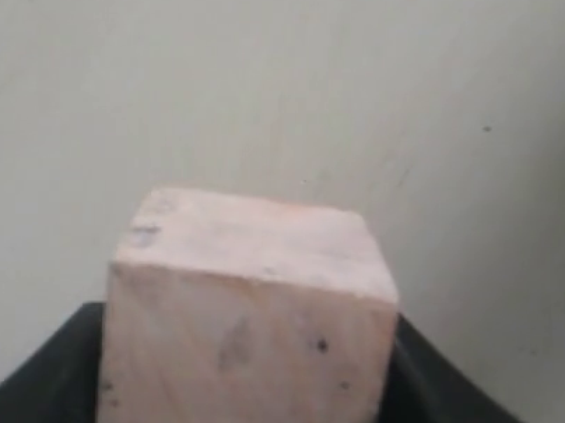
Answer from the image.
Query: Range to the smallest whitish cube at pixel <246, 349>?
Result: 9.3cm
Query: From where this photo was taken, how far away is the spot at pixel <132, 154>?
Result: 19.0cm
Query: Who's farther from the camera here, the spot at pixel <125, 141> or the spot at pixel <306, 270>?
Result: The spot at pixel <125, 141>
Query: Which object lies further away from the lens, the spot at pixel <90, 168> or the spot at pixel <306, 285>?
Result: The spot at pixel <90, 168>
